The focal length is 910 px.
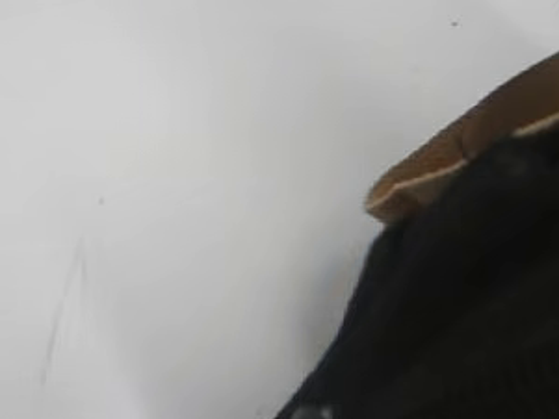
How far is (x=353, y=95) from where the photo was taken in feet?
1.125

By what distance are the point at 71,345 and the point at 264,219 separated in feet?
0.246

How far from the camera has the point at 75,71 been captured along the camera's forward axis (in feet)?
1.094

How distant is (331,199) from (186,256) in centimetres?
5.5

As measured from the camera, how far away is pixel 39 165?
1.010 feet

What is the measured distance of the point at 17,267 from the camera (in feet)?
0.936

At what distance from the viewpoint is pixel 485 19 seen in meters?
0.375

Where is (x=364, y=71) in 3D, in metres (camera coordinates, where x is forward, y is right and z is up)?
(0.351, 0.033, 0.053)

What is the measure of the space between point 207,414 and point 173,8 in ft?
0.543

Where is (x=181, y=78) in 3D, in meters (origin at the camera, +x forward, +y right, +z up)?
(0.337, -0.035, 0.047)

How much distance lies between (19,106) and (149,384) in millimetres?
113

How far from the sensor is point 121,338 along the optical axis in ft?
0.906

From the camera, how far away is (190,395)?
10.56 inches

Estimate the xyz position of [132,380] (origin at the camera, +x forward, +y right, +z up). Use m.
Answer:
(0.269, -0.043, -0.050)

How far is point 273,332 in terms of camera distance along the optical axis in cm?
28.3

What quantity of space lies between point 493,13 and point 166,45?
0.136 meters

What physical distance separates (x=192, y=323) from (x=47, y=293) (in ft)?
0.145

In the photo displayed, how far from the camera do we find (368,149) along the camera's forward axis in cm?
32.9
